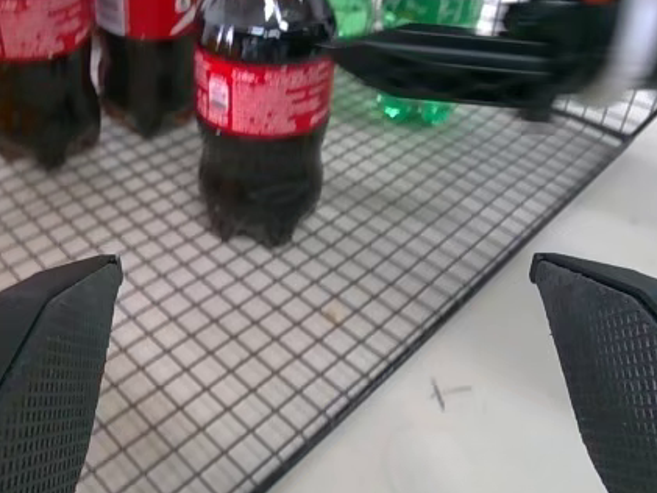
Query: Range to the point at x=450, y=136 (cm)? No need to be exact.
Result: 40
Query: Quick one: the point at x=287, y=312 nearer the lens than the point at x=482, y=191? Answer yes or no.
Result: Yes.
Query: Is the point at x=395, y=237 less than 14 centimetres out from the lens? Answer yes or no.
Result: No.
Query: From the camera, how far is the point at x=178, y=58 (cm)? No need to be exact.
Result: 33
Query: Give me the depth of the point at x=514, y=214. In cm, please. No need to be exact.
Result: 34
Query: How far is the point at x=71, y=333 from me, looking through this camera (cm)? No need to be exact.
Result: 8
